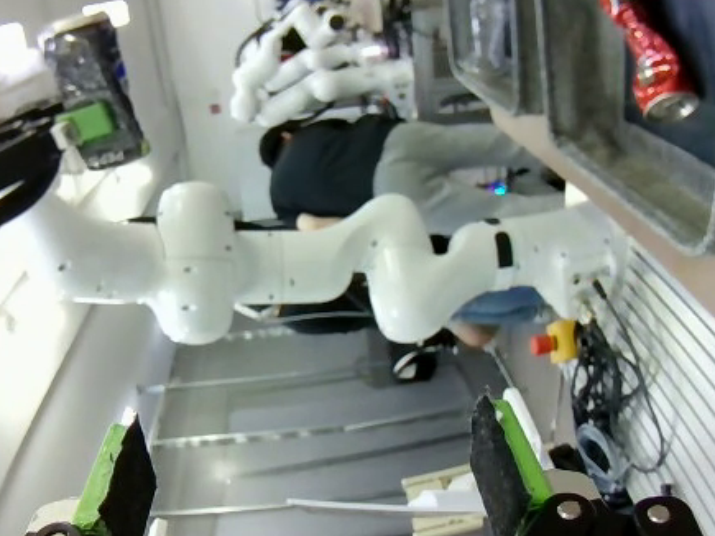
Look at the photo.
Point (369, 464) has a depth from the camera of 373 cm.
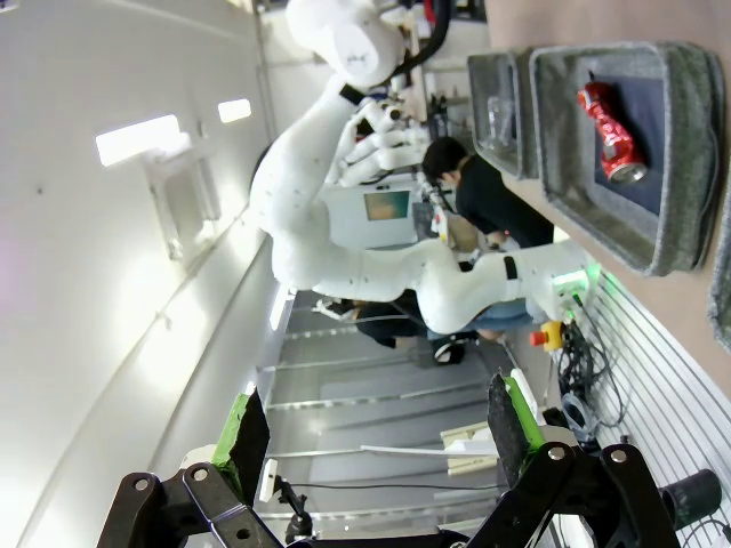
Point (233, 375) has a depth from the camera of 335 cm.
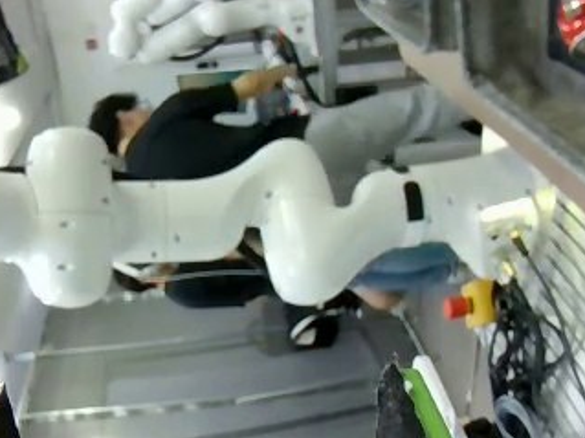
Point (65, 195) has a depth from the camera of 75 cm.
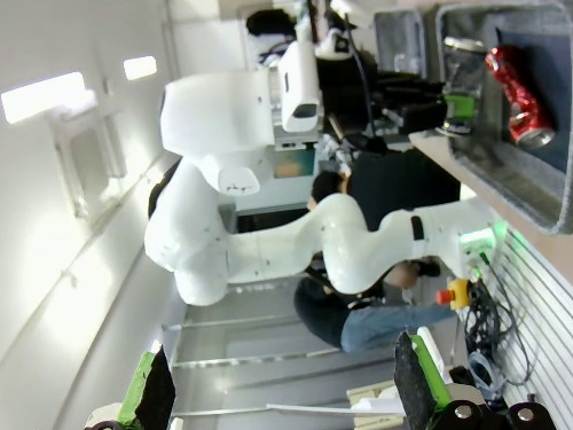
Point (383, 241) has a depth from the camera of 89 cm.
